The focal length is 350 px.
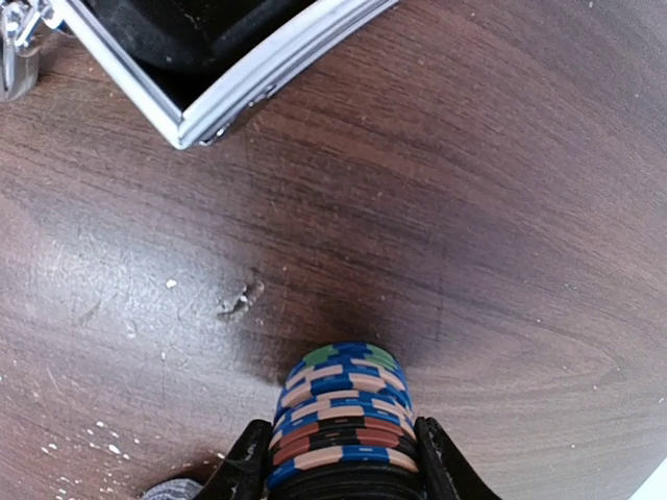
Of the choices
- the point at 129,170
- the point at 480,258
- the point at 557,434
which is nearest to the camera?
the point at 129,170

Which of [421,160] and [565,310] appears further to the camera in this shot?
[565,310]

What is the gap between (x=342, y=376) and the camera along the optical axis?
0.088 meters

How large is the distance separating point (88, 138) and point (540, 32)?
0.134m

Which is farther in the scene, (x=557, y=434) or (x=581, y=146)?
(x=557, y=434)

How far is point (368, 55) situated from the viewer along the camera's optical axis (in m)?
0.080

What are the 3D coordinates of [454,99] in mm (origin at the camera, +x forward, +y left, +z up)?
(86, -31, 40)

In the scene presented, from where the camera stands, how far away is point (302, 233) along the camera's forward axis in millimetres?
93

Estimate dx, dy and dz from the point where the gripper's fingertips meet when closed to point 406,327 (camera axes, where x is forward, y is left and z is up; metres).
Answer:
(0.014, -0.020, 0.030)

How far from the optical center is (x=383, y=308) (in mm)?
103

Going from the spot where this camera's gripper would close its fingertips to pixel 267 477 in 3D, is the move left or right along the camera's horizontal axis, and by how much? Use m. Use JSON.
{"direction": "left", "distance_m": 0.018}

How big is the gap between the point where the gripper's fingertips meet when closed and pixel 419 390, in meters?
0.036

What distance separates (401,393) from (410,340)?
0.020 meters

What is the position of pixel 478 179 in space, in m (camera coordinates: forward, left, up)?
(0.094, -0.040, 0.019)

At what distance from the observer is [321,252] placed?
9.5 cm

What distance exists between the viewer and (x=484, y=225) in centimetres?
9.8

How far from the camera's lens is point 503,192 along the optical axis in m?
0.096

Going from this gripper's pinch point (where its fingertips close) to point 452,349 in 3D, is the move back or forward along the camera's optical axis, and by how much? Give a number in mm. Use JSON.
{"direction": "forward", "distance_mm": 19}

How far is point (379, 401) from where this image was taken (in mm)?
80

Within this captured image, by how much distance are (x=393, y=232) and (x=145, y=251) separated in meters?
0.069

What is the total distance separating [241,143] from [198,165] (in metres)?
0.012

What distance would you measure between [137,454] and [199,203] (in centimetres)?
11.2

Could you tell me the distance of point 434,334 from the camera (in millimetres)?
108

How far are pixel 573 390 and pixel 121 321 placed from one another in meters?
0.187

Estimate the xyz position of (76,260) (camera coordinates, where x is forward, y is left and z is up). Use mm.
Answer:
(87, 79, -4)

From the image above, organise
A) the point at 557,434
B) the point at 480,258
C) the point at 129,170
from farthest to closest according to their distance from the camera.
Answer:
1. the point at 557,434
2. the point at 480,258
3. the point at 129,170
